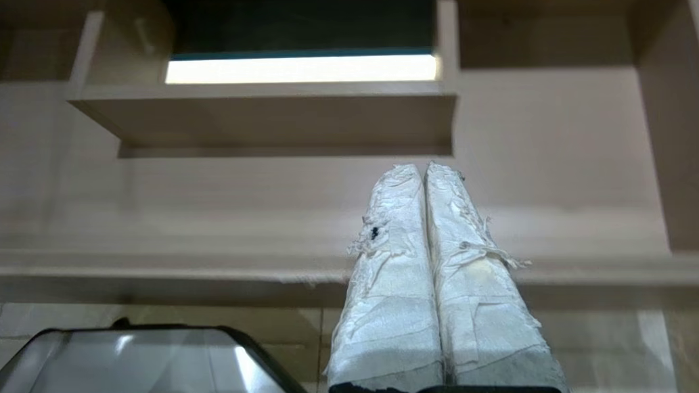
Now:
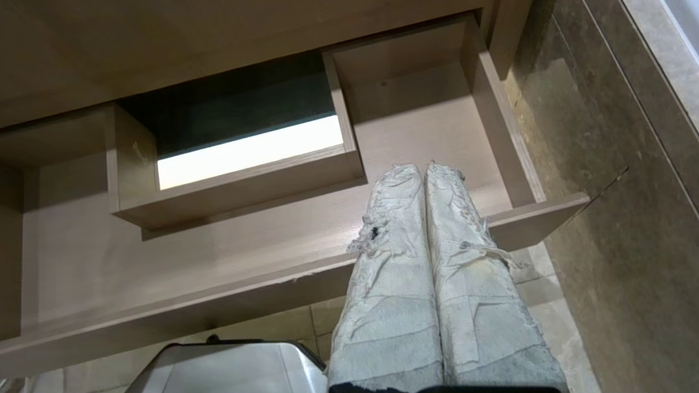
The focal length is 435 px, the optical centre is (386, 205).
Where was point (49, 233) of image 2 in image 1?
[3, 116]
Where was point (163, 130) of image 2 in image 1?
[196, 22]
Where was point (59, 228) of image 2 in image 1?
[17, 114]
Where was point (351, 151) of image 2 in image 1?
[451, 94]
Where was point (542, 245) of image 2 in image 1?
[659, 308]
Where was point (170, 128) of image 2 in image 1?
[201, 22]
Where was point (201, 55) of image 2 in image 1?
out of view
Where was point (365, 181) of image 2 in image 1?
[448, 151]
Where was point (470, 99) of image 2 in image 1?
[632, 72]
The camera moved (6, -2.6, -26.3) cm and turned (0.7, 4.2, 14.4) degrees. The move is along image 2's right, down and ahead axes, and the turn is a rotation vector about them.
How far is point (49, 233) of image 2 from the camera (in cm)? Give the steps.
Match in image 1: (3, 116)
Lens distortion: too large to triangulate
Depth by eye ≈ 79.6 cm
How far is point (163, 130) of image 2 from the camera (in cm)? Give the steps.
Match in image 1: (196, 22)
Lens distortion: small
Corrected for the turn = (196, 22) rotated by (-0.7, -4.2, -14.4) degrees = (117, 80)
Shift in y = 80 - 130 = -50 px
Pixels from centre = 80 - 205 = -125 px
Depth = (focal length × move down - pixels from centre × move ahead) / shift = (435 × (-2.6) - (-125) × (-26.3)) / (-50) = (-1131 - 3287.5) / (-50) = -4418.5 / (-50) = 88.4 cm
